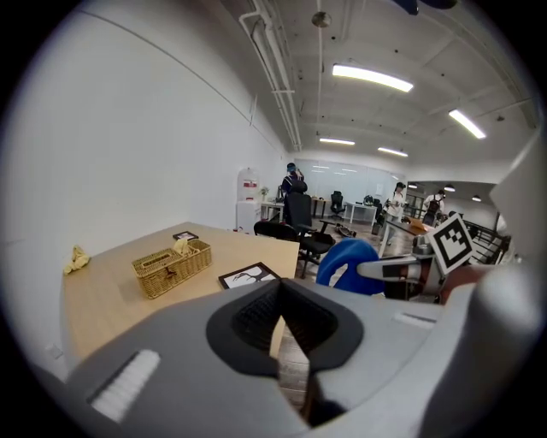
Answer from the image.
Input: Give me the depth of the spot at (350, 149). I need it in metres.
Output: Along the camera's viewing axis, the spot at (350, 149) is 4.141 metres out.
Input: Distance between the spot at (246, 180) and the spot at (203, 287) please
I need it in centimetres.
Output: The actual distance between the spot at (246, 180) and the spot at (203, 287) is close to 165.4 centimetres.
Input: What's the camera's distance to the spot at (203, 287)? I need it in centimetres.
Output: The estimated depth of the spot at (203, 287) from the camera is 38.6 centimetres.
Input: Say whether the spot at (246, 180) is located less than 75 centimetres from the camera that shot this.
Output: No
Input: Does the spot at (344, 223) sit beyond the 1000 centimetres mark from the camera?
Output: No
